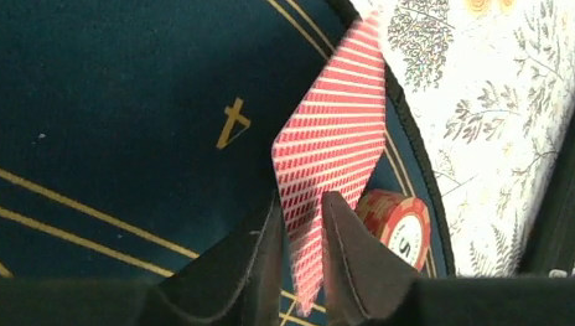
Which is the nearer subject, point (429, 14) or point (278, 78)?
point (278, 78)

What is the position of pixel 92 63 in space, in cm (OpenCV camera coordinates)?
(-4.4, -2.3, 12.1)

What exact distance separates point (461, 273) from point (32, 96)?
10.47 inches

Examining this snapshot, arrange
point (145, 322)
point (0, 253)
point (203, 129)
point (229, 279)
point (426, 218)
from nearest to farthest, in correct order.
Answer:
point (145, 322) < point (229, 279) < point (0, 253) < point (203, 129) < point (426, 218)

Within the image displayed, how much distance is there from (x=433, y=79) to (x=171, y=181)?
0.153 metres

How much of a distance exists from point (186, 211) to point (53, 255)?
36 millimetres

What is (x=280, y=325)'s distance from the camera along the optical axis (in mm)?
188

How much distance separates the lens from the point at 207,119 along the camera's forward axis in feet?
0.484

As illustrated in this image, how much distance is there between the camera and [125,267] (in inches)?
5.43

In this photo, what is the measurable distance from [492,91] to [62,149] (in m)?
0.254

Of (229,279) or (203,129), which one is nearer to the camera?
(229,279)

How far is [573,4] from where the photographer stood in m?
0.395

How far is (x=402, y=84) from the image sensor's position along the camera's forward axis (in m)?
0.230

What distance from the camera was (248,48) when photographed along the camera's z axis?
15.4 cm

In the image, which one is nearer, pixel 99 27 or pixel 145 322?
pixel 145 322

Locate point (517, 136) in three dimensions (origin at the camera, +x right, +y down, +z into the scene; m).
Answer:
(0.153, -0.017, 0.347)

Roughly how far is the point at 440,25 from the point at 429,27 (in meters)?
0.011

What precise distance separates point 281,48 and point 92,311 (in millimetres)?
132

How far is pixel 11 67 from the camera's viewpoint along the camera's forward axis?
0.109m

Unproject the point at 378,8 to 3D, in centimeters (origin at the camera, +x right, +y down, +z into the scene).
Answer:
(3.6, -6.2, 20.7)

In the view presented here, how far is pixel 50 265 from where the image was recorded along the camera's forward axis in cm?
12.3

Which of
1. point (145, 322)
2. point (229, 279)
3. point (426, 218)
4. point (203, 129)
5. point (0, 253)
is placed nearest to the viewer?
point (145, 322)

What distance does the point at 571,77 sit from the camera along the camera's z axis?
42.0cm
